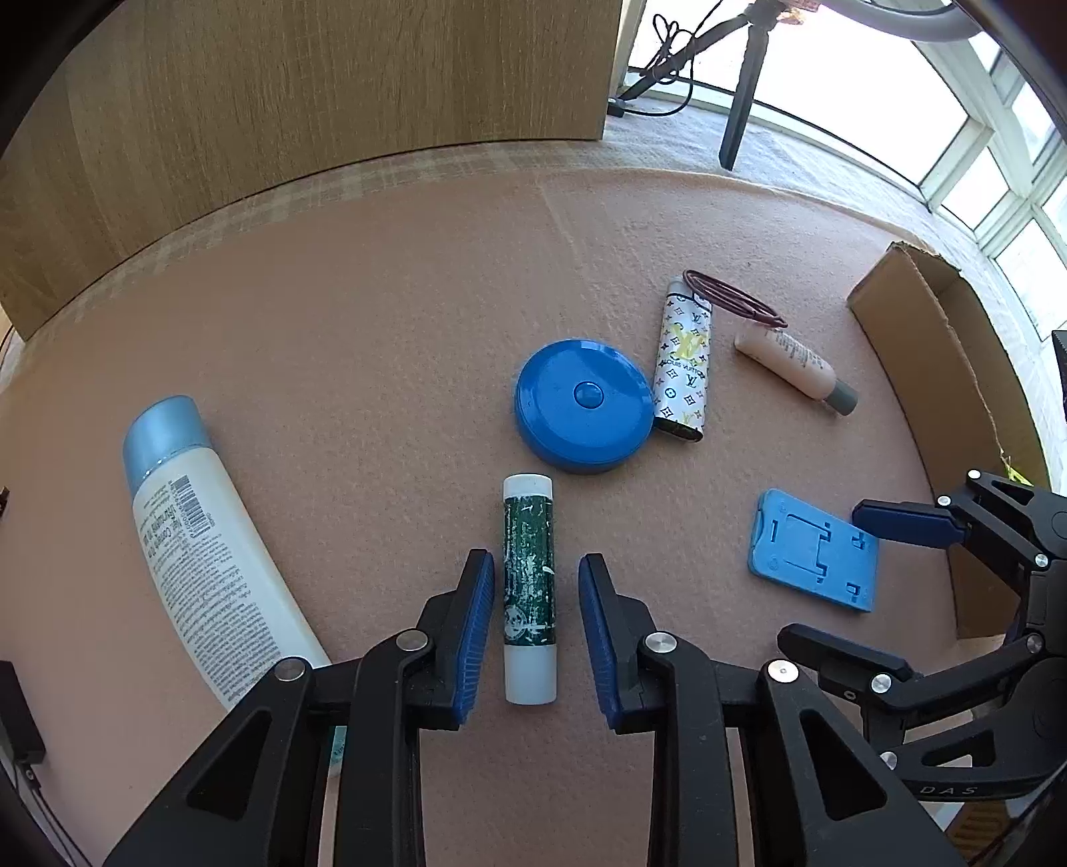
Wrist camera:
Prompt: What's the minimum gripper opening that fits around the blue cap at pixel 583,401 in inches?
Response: Approx. 1.9 inches

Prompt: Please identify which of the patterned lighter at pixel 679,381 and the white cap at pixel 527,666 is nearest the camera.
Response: The white cap

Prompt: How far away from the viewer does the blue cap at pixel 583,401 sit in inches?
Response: Approx. 5.5 inches

